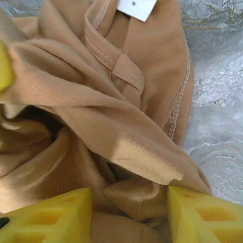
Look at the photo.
* **the label seen at 137,8 in-plane gripper correction:** Right: 0.6 cm / up: 8.5 cm.
* **required lateral move for the shirt seen at 92,122:** Left.
* **measured depth of the shirt seen at 92,122:** 7.5 cm.
* **fingertips to the label seen at 137,8 along approach axis:** 8.7 cm.
